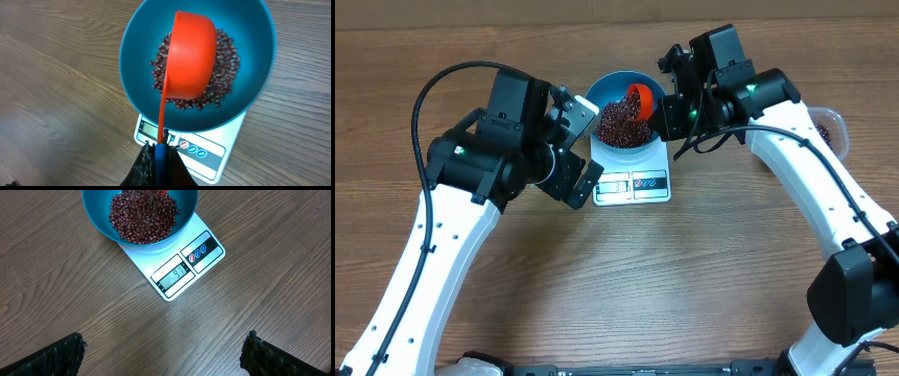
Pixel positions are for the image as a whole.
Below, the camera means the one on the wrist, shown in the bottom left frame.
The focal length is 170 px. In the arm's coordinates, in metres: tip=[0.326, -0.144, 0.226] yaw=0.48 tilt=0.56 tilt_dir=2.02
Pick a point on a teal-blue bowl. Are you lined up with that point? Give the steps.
Teal-blue bowl: pixel (98, 210)
Spot straight below the gripper: (162, 313)
Error right in the picture ≈ -0.105 m
Error up in the picture ≈ 0.165 m
Picture right, in the arm's axes = (cos(yaw), sin(yaw)) = (cos(0.48), sin(0.48)) = (0.887, 0.462)
Picture up, in the arm's axes = (-sin(yaw), cos(yaw)) = (-0.462, 0.887)
Move = error right × picture right + error up × picture up = -0.105 × (0.887, 0.462) + 0.165 × (-0.462, 0.887) = (-0.169, 0.098) m
Target = tip + move = (0.326, -0.144) + (-0.169, 0.098) = (0.157, -0.046) m
Distance to move = √((-0.169)² + 0.098²) = 0.195 m
Lined up (within 0.02 m)? 0.195 ≥ 0.02, so no
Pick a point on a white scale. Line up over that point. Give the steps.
White scale: pixel (180, 267)
Spot straight below the gripper: (162, 313)
Error right in the picture ≈ 0.032 m
Error up in the picture ≈ 0.087 m
Picture right, in the arm's axes = (cos(yaw), sin(yaw)) = (cos(0.48), sin(0.48)) = (0.887, 0.462)
Picture up, in the arm's axes = (-sin(yaw), cos(yaw)) = (-0.462, 0.887)
Move = error right × picture right + error up × picture up = 0.032 × (0.887, 0.462) + 0.087 × (-0.462, 0.887) = (-0.012, 0.092) m
Target = tip + move = (0.326, -0.144) + (-0.012, 0.092) = (0.314, -0.052) m
Distance to move = √((-0.012)² + 0.092²) = 0.093 m
Lined up before moving (within 0.02 m)? 0.093 ≥ 0.02, so no
